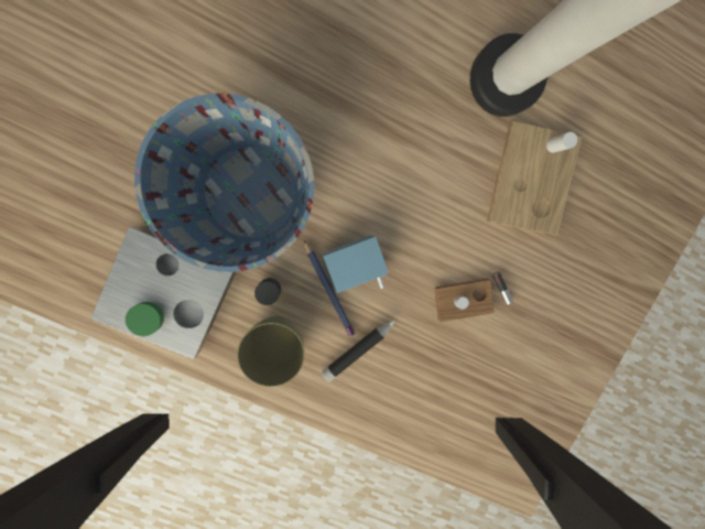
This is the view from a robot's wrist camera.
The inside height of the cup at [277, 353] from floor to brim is 5.0 centimetres.
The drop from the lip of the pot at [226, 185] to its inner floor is 12.0 centimetres.
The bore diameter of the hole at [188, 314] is 3.5 centimetres.
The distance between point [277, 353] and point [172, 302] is 13.8 centimetres.
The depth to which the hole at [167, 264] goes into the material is 2.1 centimetres.
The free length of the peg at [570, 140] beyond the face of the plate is 3.1 centimetres.
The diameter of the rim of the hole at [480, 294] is 1.9 centimetres.
